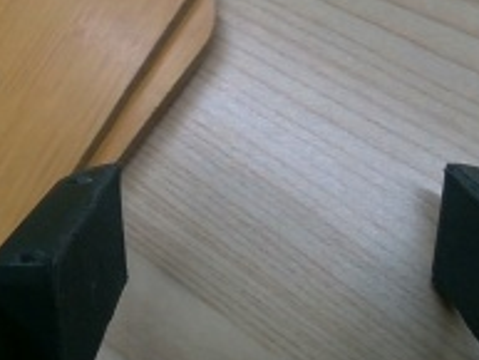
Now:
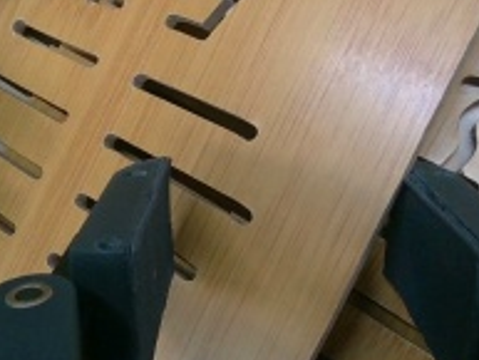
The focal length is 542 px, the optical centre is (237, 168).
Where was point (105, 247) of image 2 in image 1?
on the gripper
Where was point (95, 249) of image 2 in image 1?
on the gripper
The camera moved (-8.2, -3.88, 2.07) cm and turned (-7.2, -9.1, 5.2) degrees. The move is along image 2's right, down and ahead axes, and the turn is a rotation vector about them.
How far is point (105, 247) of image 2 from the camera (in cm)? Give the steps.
Match in image 1: it moves with the camera, so can't triangulate
Depth by eye: about 6.6 cm
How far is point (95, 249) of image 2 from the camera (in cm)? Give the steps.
Match in image 1: it moves with the camera, so can't triangulate
Depth by eye: about 6.5 cm
